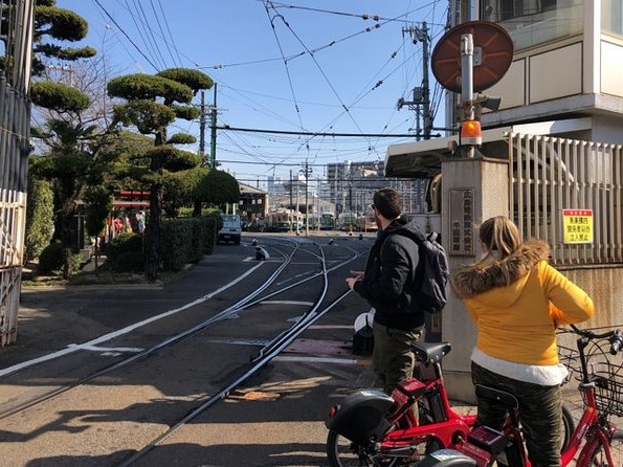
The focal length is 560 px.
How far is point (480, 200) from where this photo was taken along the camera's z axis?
542 cm

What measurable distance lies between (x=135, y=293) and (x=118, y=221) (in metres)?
17.5

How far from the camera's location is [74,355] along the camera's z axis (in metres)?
7.87

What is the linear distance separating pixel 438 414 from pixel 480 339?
916 mm

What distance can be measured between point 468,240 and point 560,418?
2.69 meters

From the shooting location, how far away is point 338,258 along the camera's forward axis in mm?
26218

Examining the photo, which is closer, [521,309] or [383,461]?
[521,309]

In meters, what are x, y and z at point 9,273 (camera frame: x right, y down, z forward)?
(-4.43, 0.59, 8.27)

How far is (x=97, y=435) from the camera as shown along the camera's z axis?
484 cm

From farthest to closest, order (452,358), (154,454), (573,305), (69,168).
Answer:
(69,168)
(452,358)
(154,454)
(573,305)

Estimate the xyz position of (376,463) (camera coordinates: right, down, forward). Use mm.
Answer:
(407, 1438, 3484)

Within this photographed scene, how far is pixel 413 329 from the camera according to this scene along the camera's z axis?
391cm

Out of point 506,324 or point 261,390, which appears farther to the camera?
point 261,390

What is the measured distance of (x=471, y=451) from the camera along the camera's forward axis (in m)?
2.86

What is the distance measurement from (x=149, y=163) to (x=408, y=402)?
617 inches

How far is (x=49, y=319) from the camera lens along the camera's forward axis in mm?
10694

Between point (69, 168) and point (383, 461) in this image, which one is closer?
point (383, 461)

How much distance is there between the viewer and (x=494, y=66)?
6.10 m

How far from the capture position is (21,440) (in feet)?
15.6

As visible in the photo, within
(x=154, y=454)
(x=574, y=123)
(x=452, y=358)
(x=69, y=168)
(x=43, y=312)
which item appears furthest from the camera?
(x=69, y=168)

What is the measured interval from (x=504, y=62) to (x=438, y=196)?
168cm

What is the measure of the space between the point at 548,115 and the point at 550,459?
616 cm

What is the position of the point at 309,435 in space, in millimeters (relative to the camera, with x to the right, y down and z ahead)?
(-18, 1751, 4845)
